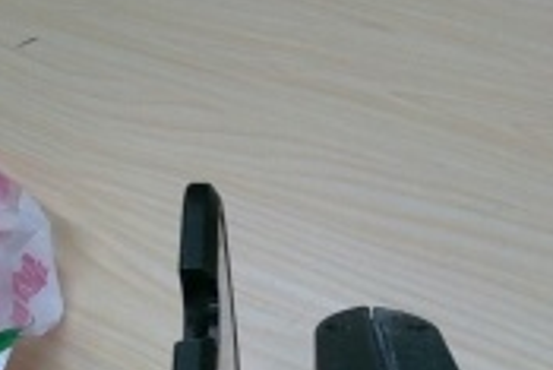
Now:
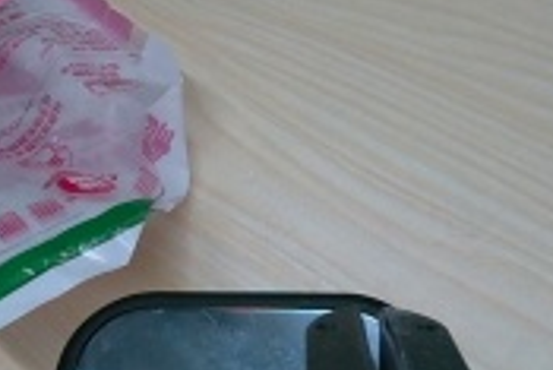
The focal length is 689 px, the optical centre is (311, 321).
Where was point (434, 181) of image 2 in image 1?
[265, 279]
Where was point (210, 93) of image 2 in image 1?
[82, 229]
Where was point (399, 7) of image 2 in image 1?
[236, 139]
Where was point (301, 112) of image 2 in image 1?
[157, 236]
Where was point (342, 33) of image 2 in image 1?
[190, 165]
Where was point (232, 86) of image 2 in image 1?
[100, 222]
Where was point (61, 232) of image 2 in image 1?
out of view
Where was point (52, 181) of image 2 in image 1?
out of view
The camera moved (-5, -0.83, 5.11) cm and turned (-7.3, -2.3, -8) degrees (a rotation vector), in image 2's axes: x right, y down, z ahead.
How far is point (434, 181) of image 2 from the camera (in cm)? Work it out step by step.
Same point in image 1: (265, 279)
Lens distortion: small
Without the rotation = (265, 279) rotated by (7.3, 2.3, 8) degrees = (305, 186)
Parallax in x = 305 − 434 = -129 px
Pixels from centre = 305 − 311 = -6 px
Depth = (focal length × move right − pixels from centre × move ahead) / parallax = (689 × (-5) − (-6) × 5.11) / (-129) = (-3445 − (-30.66)) / (-129) = -3414.34 / (-129) = 26.5 cm
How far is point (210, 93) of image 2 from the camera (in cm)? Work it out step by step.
Same point in image 1: (82, 229)
Lens distortion: small
Without the rotation = (82, 229) rotated by (7.3, 2.3, 8) degrees = (128, 110)
Parallax in x = 128 − 210 = -82 px
Pixels from centre = 128 − 311 = -183 px
Depth = (focal length × move right − pixels from centre × move ahead) / parallax = (689 × (-5) − (-183) × 5.11) / (-82) = (-3445 − (-935.13)) / (-82) = -2509.87 / (-82) = 30.6 cm
